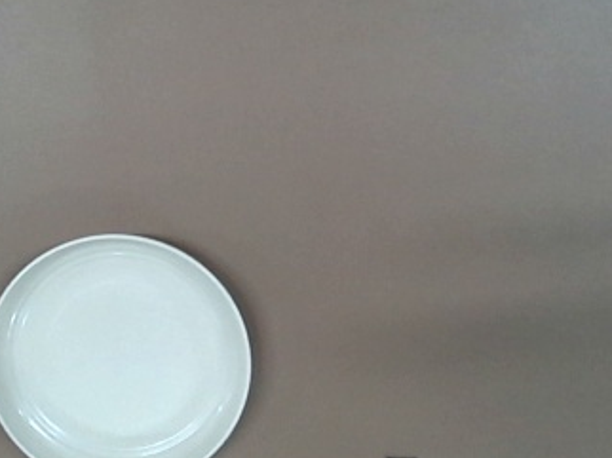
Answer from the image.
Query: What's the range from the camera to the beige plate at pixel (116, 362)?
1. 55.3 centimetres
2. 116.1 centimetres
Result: 1
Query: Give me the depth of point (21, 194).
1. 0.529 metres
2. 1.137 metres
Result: 1
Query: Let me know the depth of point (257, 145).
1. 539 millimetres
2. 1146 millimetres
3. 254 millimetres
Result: 1
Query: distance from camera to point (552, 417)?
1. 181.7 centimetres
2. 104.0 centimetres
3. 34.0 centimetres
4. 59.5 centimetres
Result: 4
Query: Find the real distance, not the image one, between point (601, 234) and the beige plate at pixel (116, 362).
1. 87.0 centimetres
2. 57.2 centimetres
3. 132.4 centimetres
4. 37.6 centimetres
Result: 4
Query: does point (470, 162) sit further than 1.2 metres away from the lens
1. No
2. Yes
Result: 1
